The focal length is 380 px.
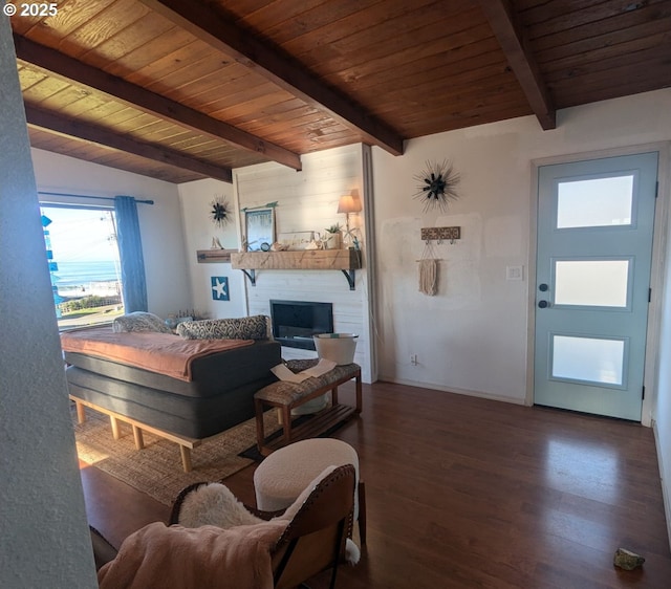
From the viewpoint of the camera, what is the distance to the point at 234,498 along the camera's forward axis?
1.51m

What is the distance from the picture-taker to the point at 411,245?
12.3 ft

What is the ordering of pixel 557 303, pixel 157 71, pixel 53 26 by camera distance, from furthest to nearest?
pixel 557 303
pixel 157 71
pixel 53 26

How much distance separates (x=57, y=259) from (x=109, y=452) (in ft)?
9.15

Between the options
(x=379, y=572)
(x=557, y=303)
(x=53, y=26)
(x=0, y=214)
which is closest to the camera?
(x=0, y=214)

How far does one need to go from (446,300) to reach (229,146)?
282cm

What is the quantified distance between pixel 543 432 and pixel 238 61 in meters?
3.31

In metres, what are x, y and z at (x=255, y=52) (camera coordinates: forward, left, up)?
(2.24, 0.47, 1.43)

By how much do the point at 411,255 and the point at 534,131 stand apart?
1446 millimetres

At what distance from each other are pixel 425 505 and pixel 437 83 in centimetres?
275

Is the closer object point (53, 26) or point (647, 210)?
point (53, 26)

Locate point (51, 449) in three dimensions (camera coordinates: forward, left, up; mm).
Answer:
(500, 374, -204)

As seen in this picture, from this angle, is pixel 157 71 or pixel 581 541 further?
pixel 157 71

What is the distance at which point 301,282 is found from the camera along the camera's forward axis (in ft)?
14.8

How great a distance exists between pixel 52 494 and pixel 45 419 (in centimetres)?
10

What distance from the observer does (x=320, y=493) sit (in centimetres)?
112

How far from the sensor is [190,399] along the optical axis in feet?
7.91

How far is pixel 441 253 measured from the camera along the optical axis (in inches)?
142

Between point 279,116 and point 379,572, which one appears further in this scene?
point 279,116

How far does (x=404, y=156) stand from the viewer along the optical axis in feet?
12.2

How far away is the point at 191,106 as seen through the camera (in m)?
3.18

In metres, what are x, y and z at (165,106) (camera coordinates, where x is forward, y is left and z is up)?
(3.02, 1.36, 1.50)

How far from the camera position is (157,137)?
159 inches
